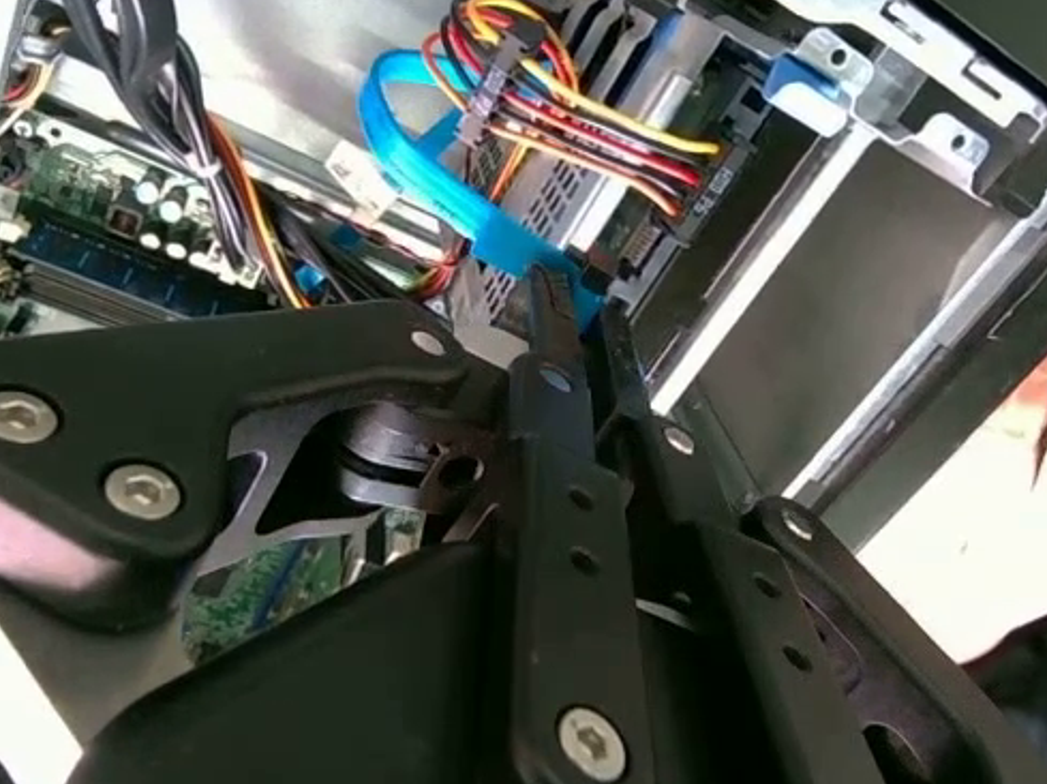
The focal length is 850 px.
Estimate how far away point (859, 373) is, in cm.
23.2
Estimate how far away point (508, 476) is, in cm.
9.9
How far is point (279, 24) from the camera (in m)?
0.296
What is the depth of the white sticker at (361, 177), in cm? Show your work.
Physical span ≈ 2.5 cm
Endpoints: (336, 148), (389, 209)
Span in pixels = √((389 − 336)² + (209 − 148)²) = 81 px
Depth = focal length × physical span / span in pixels = 850 × 2.5 / 81 = 26.2 cm
